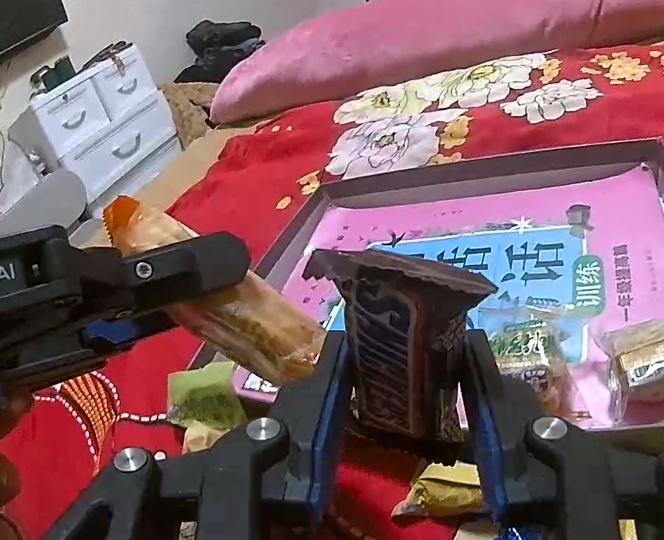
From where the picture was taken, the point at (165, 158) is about 164.6 centimetres away.
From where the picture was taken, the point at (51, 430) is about 33.1 centimetres away.
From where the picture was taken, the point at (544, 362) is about 17.5 centimetres away.
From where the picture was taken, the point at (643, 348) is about 15.5 centimetres away.
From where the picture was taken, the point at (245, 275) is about 15.0 centimetres away.
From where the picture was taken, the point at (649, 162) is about 25.4 centimetres away.
